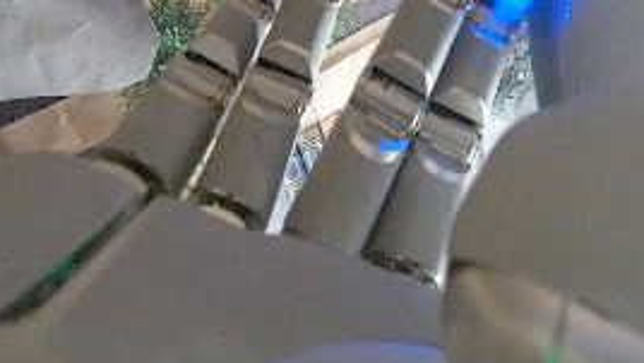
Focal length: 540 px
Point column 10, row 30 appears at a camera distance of 46 centimeters.
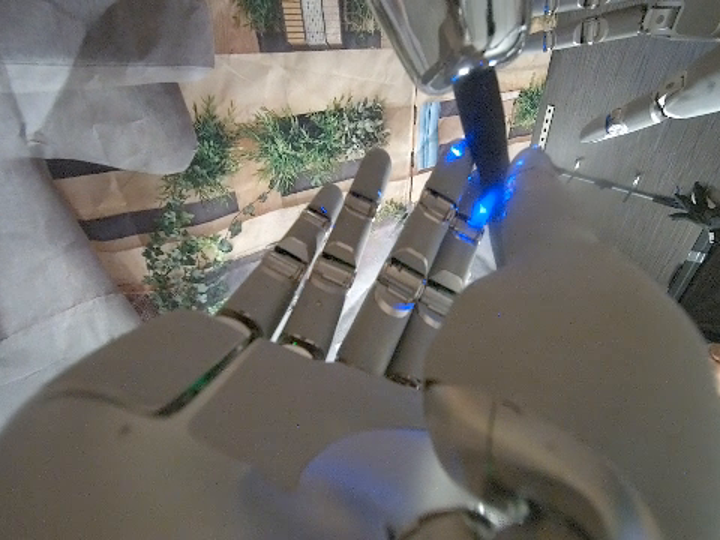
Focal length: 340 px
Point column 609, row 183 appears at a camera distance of 160 centimeters.
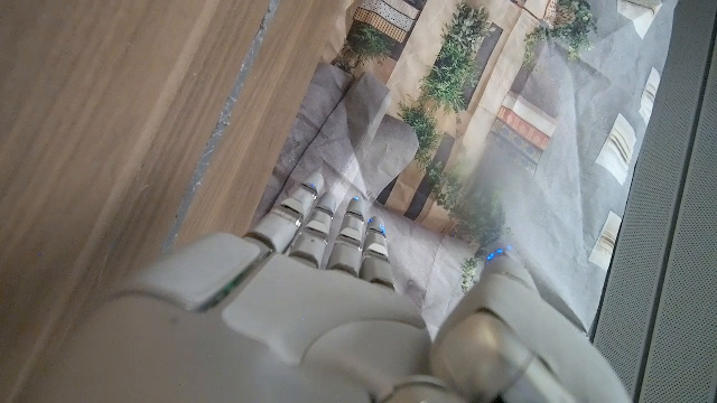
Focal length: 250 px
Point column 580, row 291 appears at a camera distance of 59 centimeters.
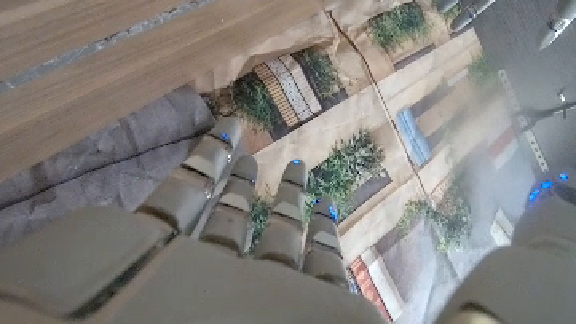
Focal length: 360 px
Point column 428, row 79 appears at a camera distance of 84 centimeters.
